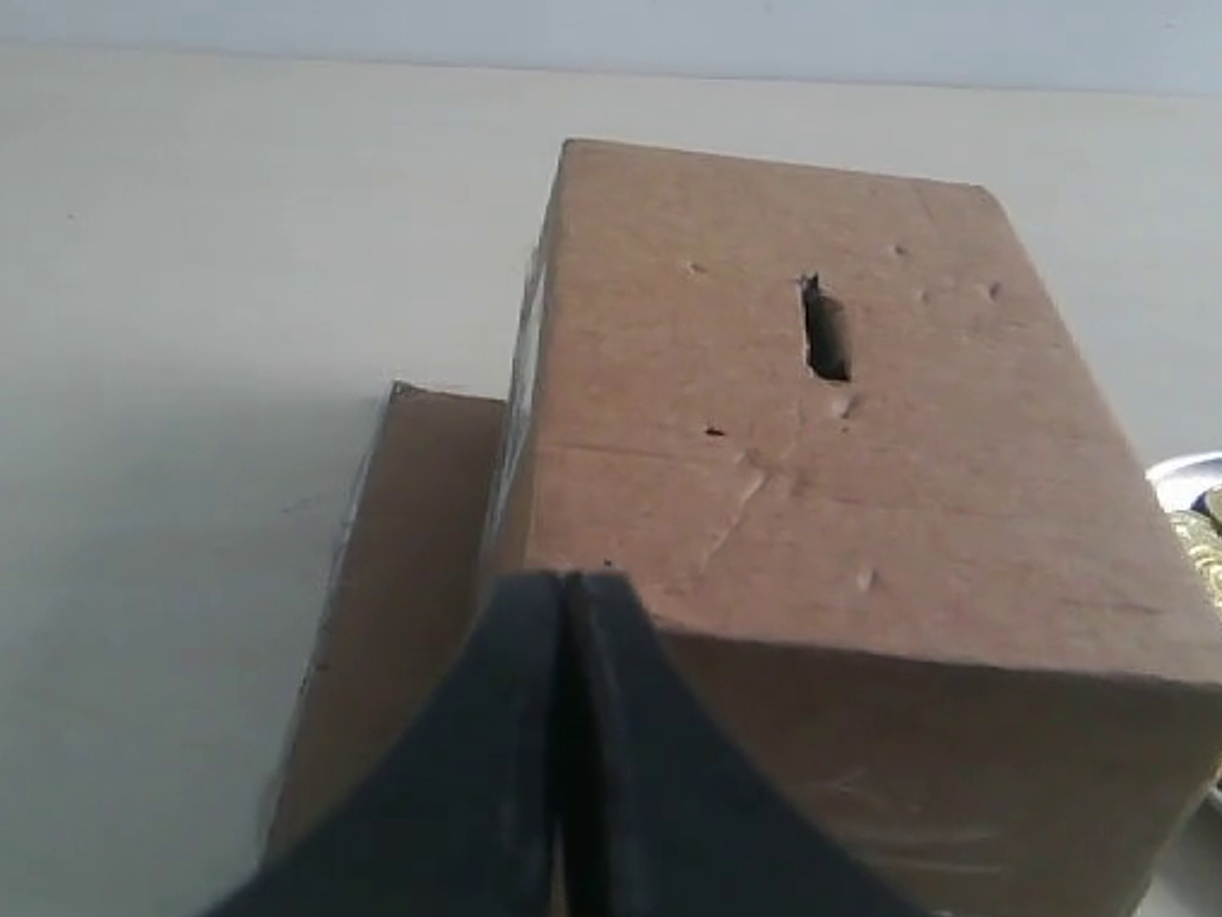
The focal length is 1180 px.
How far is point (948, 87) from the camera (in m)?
0.725
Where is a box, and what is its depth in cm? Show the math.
Pixel: (809, 407)
Edge pixels: (543, 233), (1220, 754)
Apparent size = sqrt((1220 - 543)^2 + (754 - 233)^2) = 854 px
True size: about 19.2 cm
Depth = focal length * true size / apparent size = 1180 * 19.2 / 854 = 26.5 cm
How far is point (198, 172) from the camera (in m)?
0.552
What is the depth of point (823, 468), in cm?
24.9
